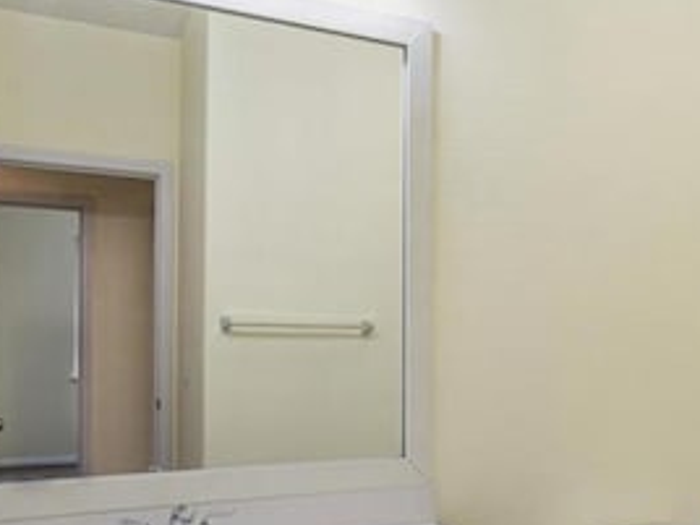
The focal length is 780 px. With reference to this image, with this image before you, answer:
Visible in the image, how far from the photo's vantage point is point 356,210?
1817 mm

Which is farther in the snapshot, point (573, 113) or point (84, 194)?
point (573, 113)

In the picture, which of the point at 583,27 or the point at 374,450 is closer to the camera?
the point at 374,450

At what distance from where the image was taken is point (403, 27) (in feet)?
6.13

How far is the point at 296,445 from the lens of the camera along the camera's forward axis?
1.71 m

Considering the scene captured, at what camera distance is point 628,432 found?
6.66ft

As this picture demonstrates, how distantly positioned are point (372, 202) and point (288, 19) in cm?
43

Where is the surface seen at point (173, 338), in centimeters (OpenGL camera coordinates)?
(-36, -17, -168)

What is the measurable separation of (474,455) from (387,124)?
32.4 inches

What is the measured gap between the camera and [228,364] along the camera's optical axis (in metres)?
1.70

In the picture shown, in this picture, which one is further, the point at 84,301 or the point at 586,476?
the point at 586,476

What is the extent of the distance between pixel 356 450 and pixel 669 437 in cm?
96

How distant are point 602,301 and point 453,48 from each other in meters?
0.76

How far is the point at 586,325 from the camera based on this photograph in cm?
201

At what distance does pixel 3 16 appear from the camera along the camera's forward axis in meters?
1.62

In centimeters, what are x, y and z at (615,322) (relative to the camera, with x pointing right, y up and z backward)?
(73, -17, -204)

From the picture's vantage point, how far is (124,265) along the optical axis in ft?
5.45

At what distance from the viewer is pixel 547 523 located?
1910mm

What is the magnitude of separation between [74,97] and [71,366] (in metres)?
0.53

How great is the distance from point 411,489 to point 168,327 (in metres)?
0.65

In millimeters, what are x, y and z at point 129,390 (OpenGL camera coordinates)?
(-439, -266, -1620)
